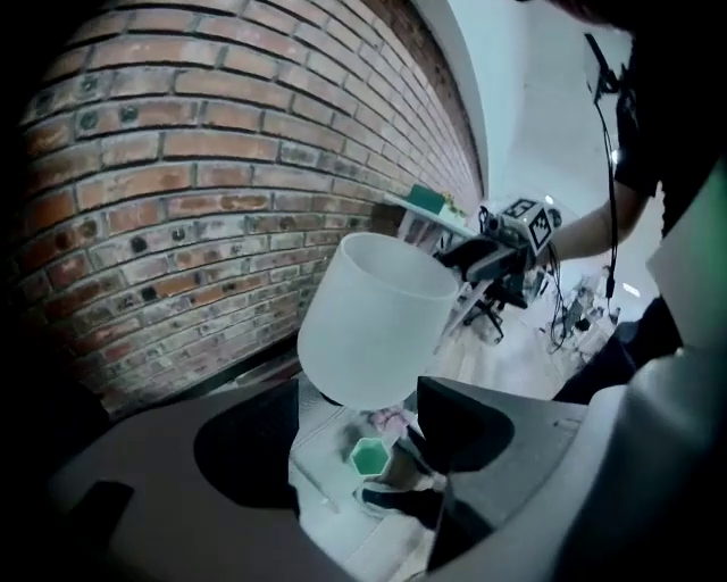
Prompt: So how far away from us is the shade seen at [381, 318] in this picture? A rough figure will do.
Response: 7 in

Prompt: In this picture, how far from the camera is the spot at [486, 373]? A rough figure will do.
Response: 43 in

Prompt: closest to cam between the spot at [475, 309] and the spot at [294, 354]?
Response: the spot at [294, 354]

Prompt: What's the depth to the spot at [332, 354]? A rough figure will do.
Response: 8 in

